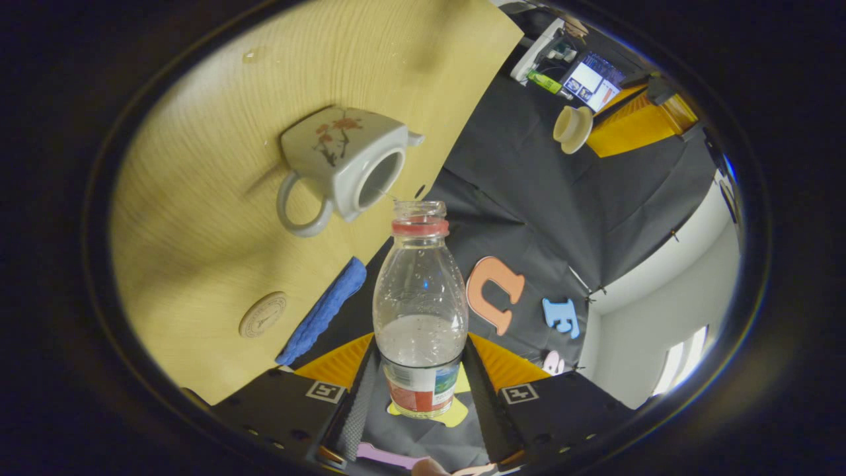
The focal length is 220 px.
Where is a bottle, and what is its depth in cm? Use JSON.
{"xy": [421, 319], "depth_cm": 10.6}
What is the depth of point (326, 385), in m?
0.070
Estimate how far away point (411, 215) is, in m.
0.107
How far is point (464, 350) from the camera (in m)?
0.124
